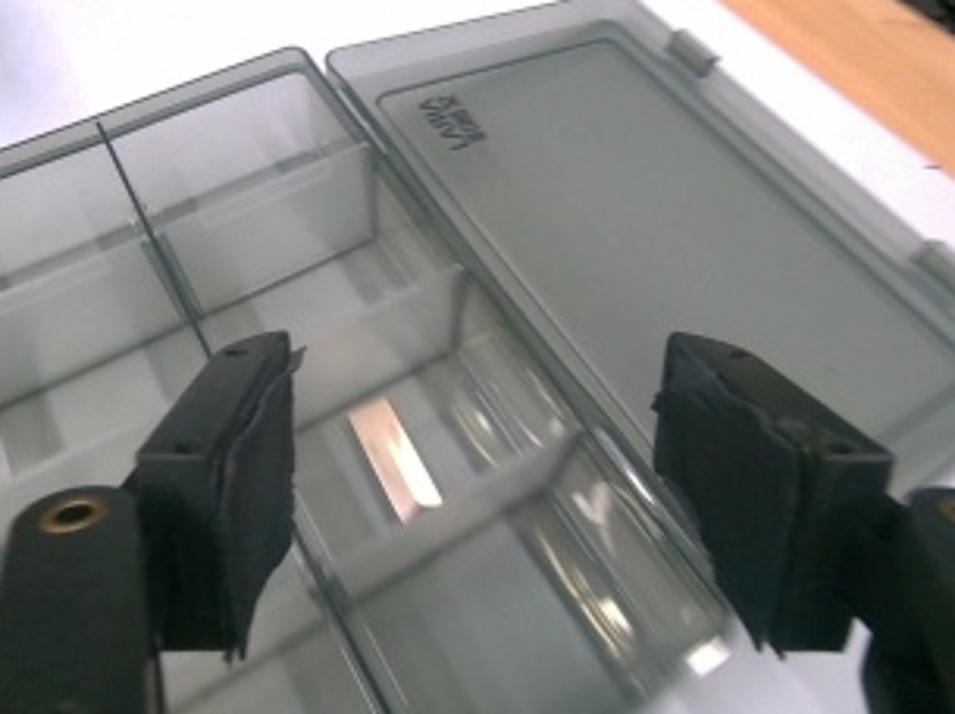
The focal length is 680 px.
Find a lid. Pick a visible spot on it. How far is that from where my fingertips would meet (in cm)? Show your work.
Where the fingertips would meet: at (472, 377), depth ≈ 11.2 cm
Lid: at (655, 220), depth ≈ 22.7 cm
Forward = object depth − fingertip depth = 22.7 − 11.2 = 11.5 cm
Right of the fingertips ≈ 7.1 cm
Down from the fingertips ≈ -4.6 cm
Straight-line distance = √(forward² + right² + down²) = √(11.5² + 7.1² + (-4.6)²) = 14.3 cm
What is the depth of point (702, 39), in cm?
27.4
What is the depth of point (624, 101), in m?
0.256
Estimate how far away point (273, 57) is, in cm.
20.7
